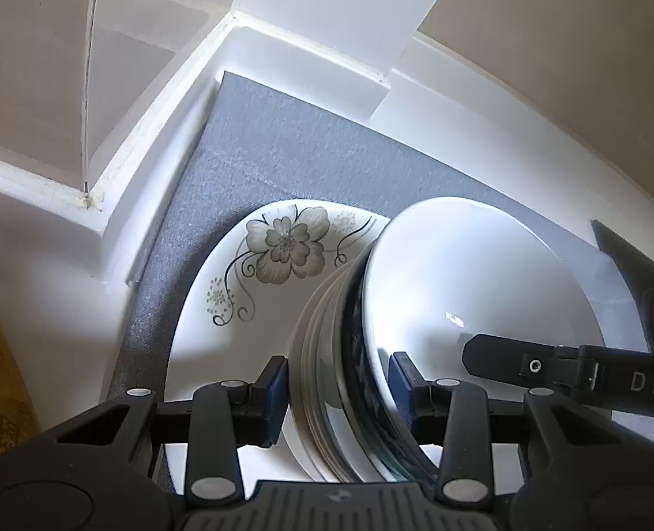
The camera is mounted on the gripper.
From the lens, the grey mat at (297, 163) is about 30.4cm away.
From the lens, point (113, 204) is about 18.8cm away.
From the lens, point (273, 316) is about 22.3cm away.
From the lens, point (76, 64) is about 11.9cm away.
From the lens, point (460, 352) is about 19.6cm away.
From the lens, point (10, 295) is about 18.7cm away.
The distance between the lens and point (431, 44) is 44.5cm.
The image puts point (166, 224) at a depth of 23.5cm.
